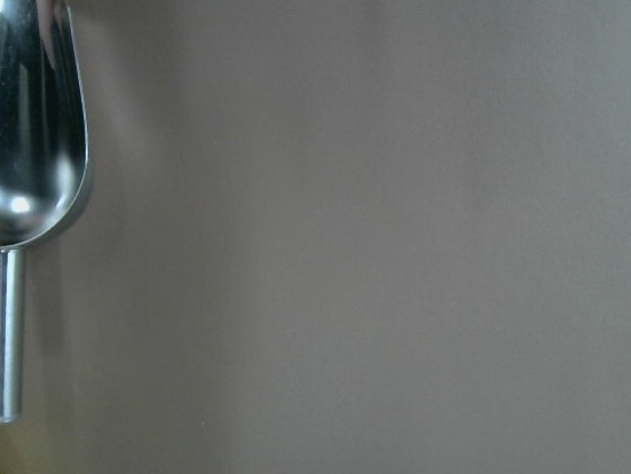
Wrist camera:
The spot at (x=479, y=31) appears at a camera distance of 310 mm.
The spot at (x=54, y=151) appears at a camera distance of 314 mm.
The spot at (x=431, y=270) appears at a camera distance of 331 mm.
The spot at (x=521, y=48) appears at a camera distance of 310 mm.
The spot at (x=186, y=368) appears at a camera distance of 348 mm.
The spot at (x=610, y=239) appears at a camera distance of 323 mm.
